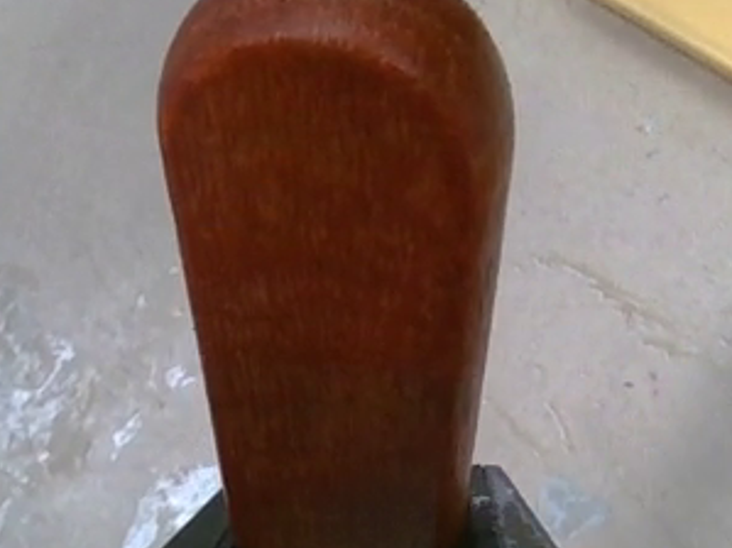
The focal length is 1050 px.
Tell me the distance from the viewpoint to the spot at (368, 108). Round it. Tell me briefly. Looks like 0.07 metres.
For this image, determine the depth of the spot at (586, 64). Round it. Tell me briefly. Estimated at 0.27 metres.
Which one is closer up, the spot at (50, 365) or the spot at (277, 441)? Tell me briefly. The spot at (277, 441) is the nearer one.
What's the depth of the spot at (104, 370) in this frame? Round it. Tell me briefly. It's 0.27 metres away.
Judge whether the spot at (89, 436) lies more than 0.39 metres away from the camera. no
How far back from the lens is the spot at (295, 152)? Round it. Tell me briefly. Somewhere near 0.07 metres.
